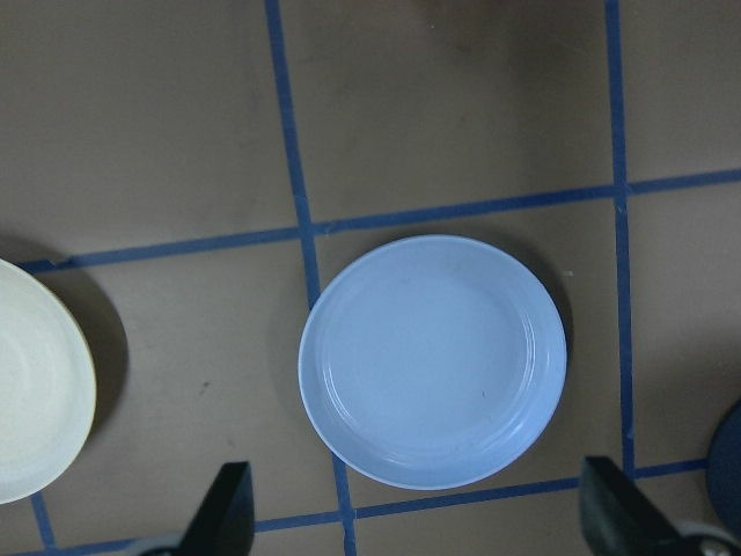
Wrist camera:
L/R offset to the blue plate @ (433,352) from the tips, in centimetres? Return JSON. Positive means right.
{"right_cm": 3.5}
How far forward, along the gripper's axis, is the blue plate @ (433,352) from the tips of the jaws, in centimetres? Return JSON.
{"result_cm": 26.0}
